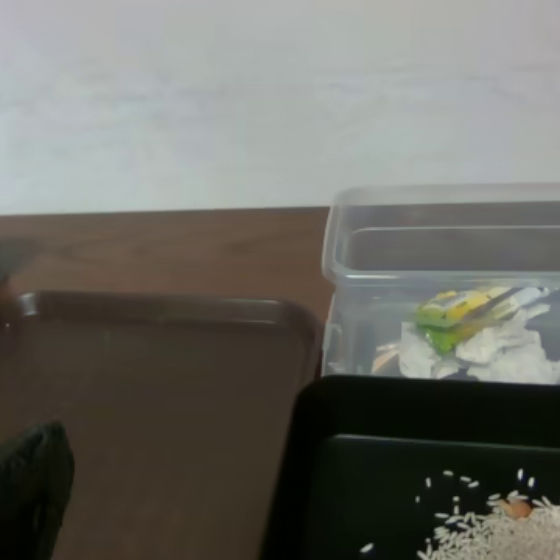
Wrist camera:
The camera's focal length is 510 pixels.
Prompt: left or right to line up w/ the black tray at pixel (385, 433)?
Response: That's right.

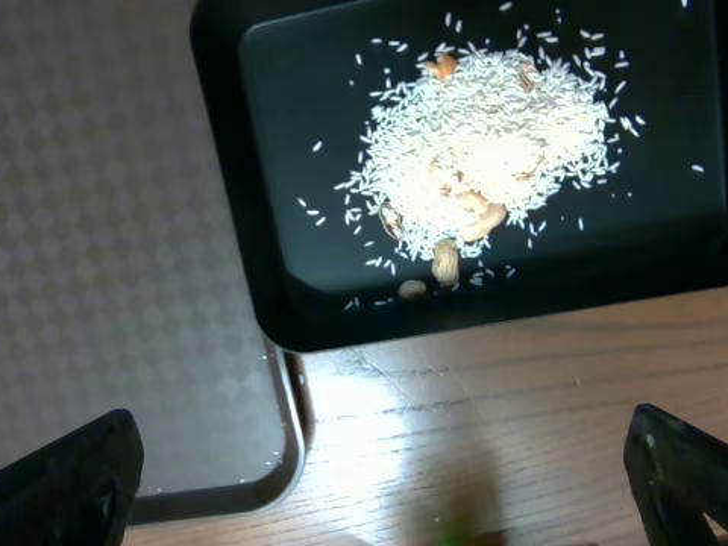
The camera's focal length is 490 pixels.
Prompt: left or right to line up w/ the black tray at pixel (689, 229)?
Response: That's right.

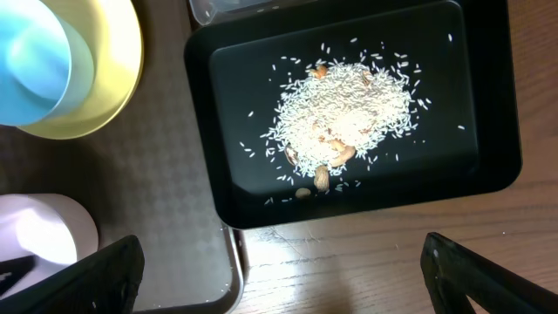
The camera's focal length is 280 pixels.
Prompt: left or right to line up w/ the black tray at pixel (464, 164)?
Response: That's right.

